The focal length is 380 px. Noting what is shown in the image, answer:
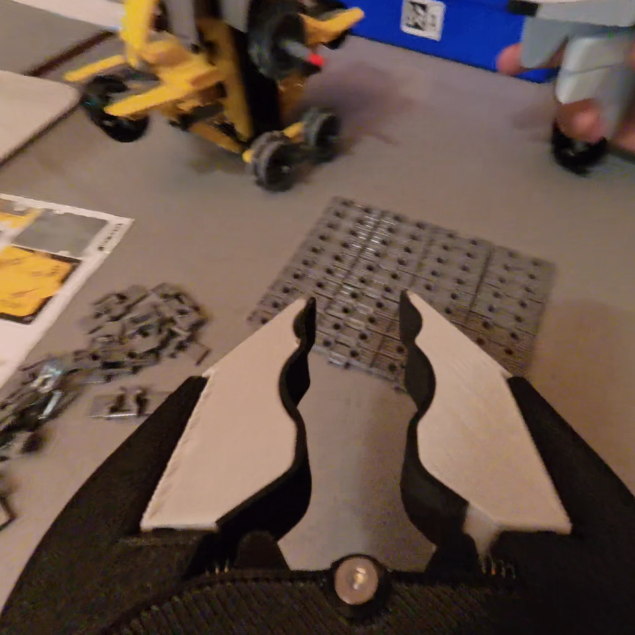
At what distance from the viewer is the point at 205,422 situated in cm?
8.3

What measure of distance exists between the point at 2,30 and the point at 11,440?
48.2 cm

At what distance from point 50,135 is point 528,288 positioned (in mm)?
388

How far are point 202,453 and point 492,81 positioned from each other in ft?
1.448

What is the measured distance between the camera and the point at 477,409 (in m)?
0.080

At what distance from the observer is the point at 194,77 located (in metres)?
0.244

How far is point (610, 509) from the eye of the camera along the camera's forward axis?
5.8cm

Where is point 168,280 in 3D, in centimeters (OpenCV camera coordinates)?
(-9.0, -2.2, 25.3)

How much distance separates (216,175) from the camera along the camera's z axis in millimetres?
310

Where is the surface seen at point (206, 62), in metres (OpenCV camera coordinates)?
(-0.064, -0.154, 0.252)

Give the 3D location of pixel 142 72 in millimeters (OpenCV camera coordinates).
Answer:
(-98, -141, 244)

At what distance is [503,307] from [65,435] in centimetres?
24.1

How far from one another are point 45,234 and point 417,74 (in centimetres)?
35.3

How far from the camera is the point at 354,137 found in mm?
330

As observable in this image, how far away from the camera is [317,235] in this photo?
25.8 centimetres

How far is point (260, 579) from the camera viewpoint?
5.1 cm

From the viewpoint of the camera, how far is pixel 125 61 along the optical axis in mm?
258
